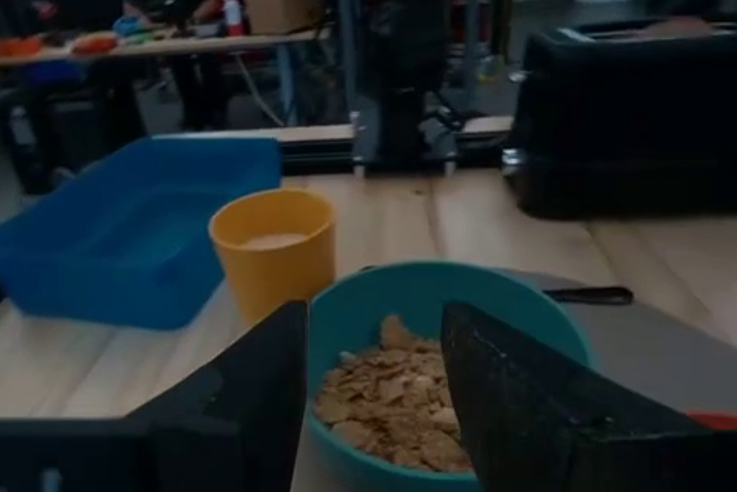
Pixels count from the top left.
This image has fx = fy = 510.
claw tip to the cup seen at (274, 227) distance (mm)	248
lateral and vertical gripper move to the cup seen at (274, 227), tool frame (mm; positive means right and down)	-55, 57
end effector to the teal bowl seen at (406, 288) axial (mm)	194
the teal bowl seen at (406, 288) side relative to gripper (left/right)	right
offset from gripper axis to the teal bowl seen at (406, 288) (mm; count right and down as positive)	32, 83
